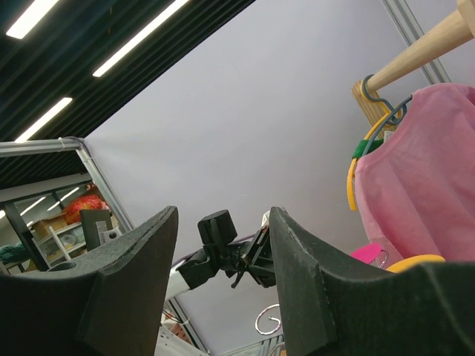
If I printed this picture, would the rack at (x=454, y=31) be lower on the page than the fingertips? No.
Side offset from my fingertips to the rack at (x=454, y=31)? 18.9 cm right.
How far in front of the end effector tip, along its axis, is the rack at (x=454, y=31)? 16.5 cm.
